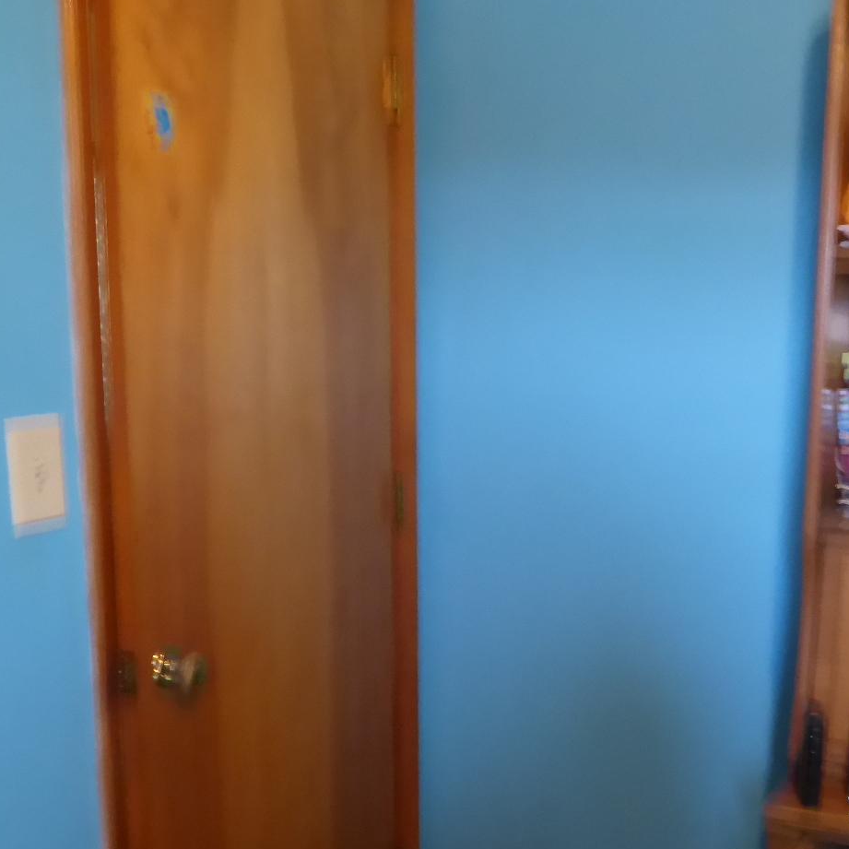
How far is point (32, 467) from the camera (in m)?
1.568
